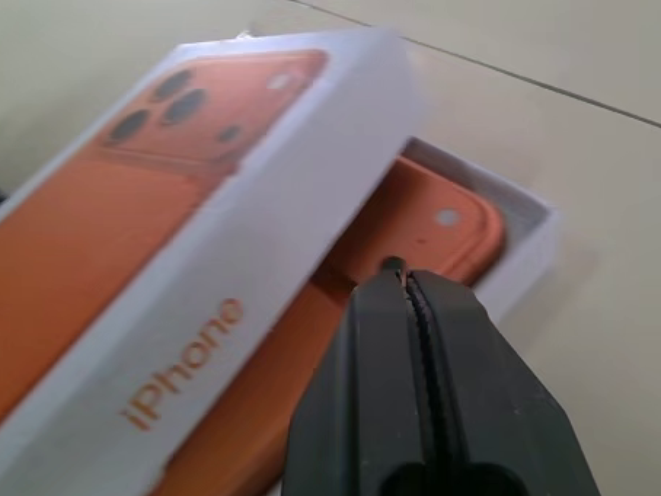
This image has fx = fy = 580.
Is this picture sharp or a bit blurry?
It is somewhat blurry, with soft edges on most things in view.
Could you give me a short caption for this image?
A dark gripper reaches toward an orange phone in its partly open white box.
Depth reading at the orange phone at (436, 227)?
~14.7 cm
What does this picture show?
It shows an orange phone lying in an open white box on a pale surface, with the box's lid leaning across it and dark gripper fingers in the foreground.
